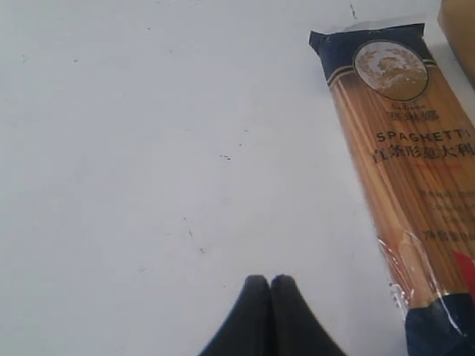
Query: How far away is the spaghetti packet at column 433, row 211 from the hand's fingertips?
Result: Looks like 0.11 metres.
